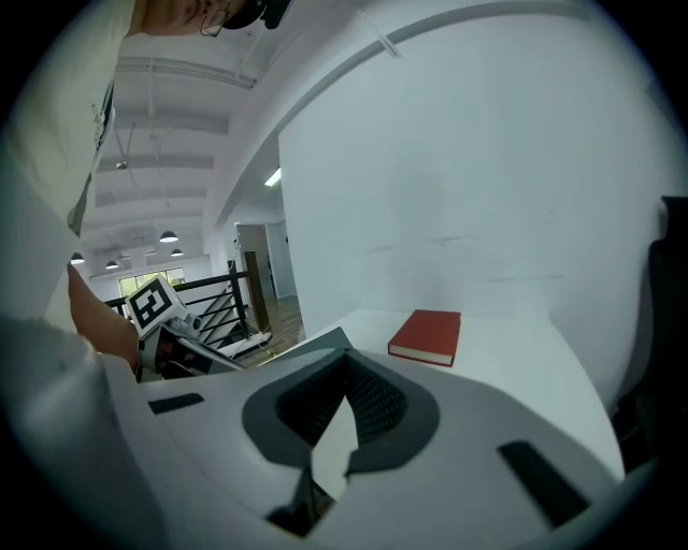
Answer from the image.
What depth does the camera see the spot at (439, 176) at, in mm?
472 millimeters
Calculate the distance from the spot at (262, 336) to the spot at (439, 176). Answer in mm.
2409 millimeters
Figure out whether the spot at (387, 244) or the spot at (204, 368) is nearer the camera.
the spot at (204, 368)
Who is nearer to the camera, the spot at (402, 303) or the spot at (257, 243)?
the spot at (402, 303)
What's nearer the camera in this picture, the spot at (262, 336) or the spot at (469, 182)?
the spot at (469, 182)
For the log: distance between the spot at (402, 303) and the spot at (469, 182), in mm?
519 millimeters
